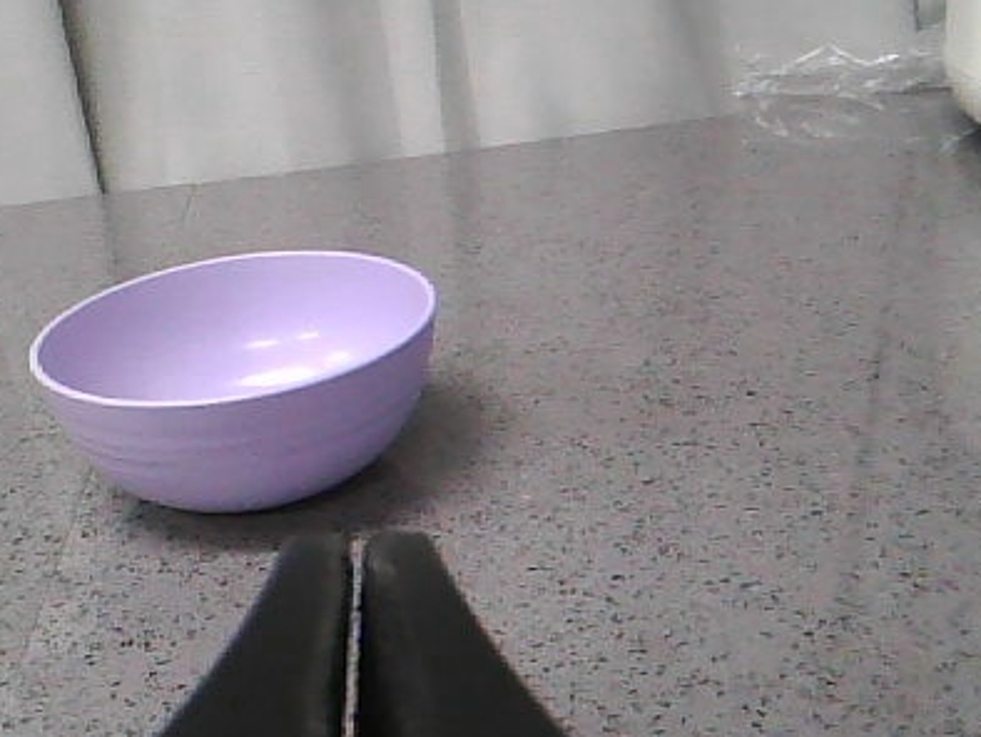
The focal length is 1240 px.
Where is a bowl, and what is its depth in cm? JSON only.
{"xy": [319, 392], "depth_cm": 35.5}
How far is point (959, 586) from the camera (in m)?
0.327
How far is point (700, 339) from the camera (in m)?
0.497
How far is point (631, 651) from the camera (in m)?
0.318
